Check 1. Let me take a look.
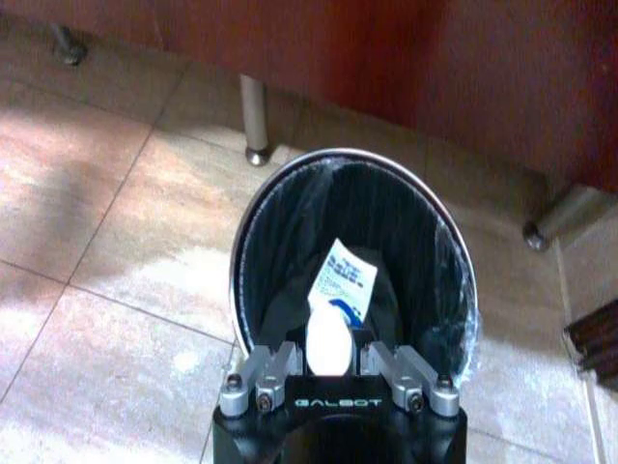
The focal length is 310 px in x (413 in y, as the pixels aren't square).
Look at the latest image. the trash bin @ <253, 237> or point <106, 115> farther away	Point <106, 115>
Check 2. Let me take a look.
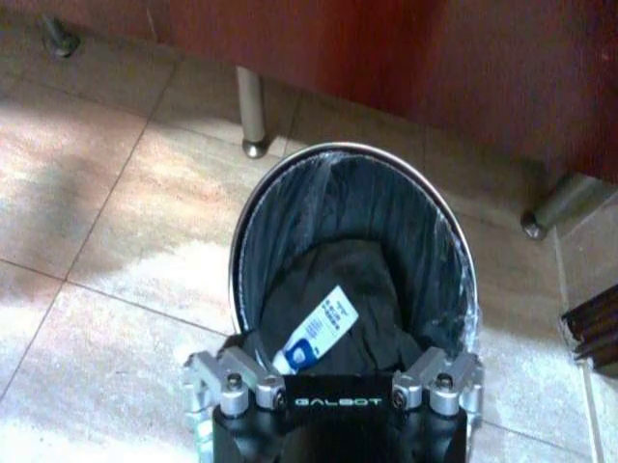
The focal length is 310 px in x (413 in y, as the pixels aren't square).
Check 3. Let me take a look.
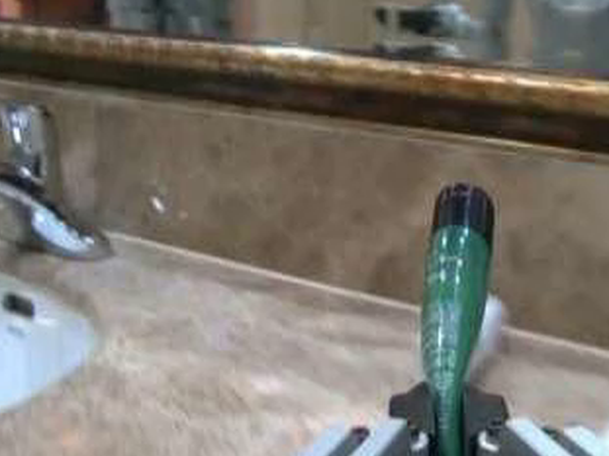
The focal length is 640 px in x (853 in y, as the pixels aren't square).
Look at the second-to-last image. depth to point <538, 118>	42.9 cm
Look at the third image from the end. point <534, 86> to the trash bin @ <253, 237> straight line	38.2 cm
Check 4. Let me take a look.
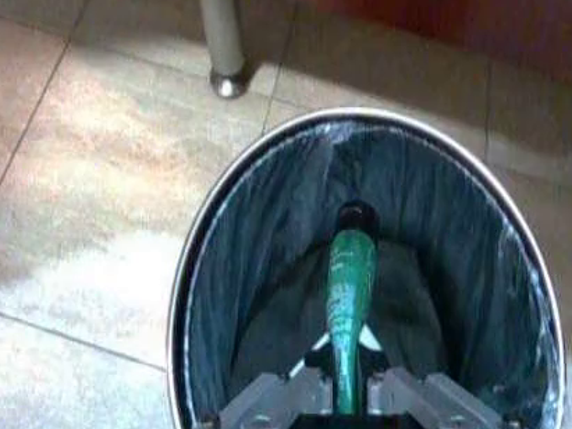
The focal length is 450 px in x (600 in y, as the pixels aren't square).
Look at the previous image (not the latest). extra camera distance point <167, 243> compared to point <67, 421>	32.3 cm
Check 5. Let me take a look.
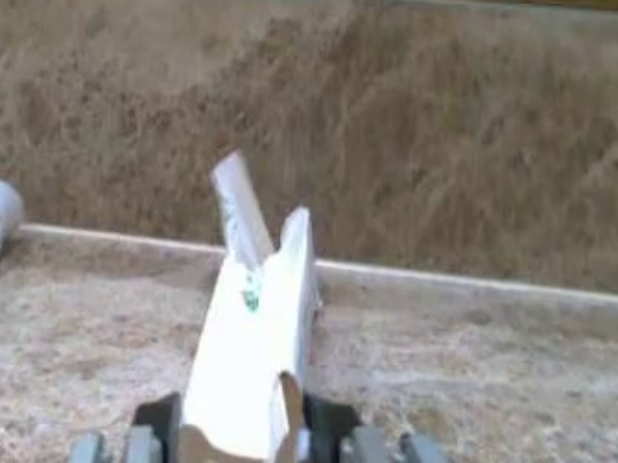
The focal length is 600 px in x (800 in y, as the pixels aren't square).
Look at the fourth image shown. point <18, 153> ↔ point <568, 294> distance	72.1 cm
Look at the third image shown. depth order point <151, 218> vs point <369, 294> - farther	Point <151, 218>
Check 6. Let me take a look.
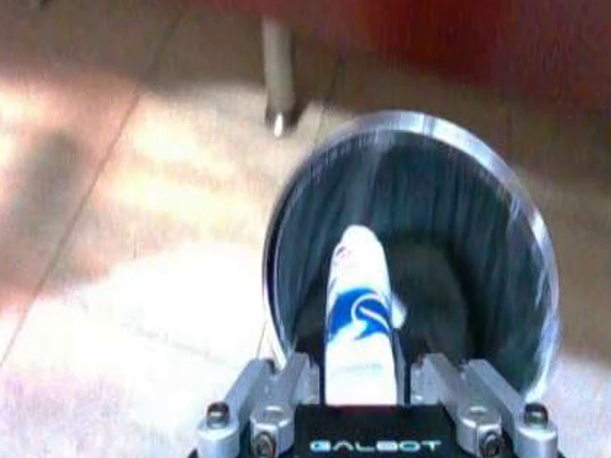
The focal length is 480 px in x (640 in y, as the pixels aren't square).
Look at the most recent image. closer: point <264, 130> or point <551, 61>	Point <551, 61>
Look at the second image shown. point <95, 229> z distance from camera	57.7 cm
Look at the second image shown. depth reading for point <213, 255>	58.0 cm
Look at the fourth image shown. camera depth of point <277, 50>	66.9 cm
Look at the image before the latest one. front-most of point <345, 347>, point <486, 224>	Point <345, 347>
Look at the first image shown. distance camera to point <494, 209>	68.2 cm
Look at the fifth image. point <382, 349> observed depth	29.8 cm
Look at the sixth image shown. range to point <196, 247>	68.6 cm
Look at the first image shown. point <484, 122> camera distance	44.8 cm
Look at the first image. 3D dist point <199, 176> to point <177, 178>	4.5 cm
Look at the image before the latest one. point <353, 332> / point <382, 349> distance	1.7 cm
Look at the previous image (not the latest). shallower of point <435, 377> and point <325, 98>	Point <435, 377>
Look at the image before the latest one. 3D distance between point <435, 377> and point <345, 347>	4.2 cm
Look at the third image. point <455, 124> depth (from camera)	56.7 cm
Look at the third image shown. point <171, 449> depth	40.0 cm
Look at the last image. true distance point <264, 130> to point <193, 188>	13.4 cm
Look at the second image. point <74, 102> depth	68.0 cm
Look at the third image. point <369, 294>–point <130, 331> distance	21.8 cm
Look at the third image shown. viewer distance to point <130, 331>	55.5 cm
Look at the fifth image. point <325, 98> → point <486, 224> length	10.9 cm
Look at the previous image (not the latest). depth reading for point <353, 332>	30.8 cm
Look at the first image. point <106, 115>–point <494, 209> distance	87.0 cm
